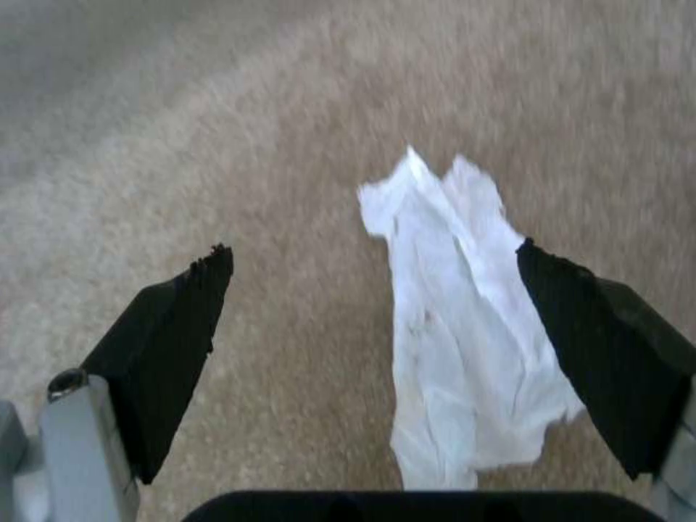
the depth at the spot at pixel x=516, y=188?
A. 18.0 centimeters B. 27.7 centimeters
A
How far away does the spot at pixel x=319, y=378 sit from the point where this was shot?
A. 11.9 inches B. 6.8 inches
B
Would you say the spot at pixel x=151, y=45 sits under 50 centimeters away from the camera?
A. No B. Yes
B
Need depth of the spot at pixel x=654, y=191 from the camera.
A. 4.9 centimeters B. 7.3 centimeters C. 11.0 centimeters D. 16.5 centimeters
D
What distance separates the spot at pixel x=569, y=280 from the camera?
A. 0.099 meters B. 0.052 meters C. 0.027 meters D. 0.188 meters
A
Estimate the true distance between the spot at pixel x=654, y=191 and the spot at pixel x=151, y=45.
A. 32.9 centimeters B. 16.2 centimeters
A
